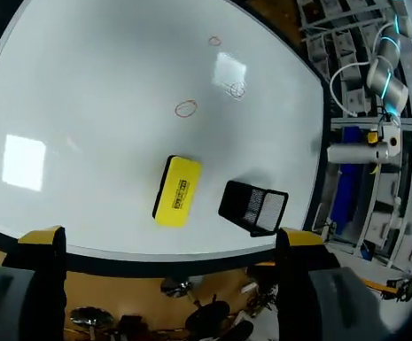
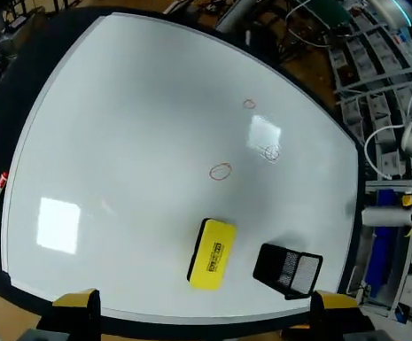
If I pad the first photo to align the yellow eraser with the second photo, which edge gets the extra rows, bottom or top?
top
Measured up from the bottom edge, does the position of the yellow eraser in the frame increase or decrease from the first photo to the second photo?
decrease
